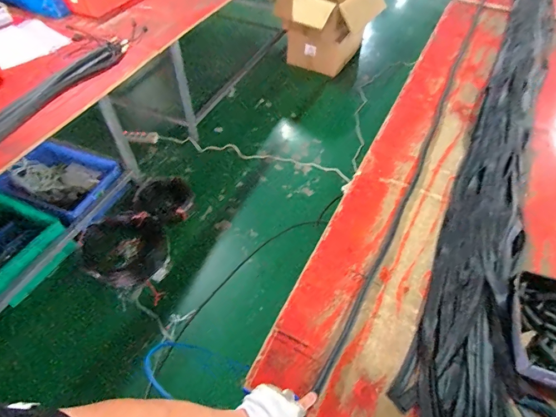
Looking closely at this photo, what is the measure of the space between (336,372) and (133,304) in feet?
3.90

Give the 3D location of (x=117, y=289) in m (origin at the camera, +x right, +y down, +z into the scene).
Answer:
(-0.762, 0.384, 1.616)

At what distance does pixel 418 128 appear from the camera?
130.2 cm

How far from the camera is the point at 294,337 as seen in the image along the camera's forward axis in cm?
79.8

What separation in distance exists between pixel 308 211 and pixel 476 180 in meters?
1.00

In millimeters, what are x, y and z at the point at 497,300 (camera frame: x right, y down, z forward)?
(539, 226, 822)

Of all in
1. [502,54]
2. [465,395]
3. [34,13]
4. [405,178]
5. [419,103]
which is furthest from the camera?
[34,13]

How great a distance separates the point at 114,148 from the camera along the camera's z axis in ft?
6.69

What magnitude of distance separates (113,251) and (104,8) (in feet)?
4.35

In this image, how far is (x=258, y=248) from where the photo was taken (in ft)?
5.88

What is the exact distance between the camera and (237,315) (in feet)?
5.11

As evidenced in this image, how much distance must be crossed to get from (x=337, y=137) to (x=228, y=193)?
1135mm

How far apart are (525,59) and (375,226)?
1.25 m

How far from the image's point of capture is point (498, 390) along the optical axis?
2.320 feet

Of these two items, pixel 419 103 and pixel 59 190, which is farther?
pixel 59 190

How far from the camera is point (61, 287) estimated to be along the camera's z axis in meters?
1.56

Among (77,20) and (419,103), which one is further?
(77,20)

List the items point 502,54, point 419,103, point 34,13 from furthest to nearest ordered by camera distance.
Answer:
1. point 34,13
2. point 502,54
3. point 419,103

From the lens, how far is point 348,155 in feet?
8.68

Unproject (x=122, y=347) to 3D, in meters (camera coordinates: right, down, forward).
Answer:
(-0.695, 0.622, 1.518)

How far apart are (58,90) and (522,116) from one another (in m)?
1.83

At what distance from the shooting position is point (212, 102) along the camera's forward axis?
242.9cm

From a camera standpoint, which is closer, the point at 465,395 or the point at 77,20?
the point at 465,395
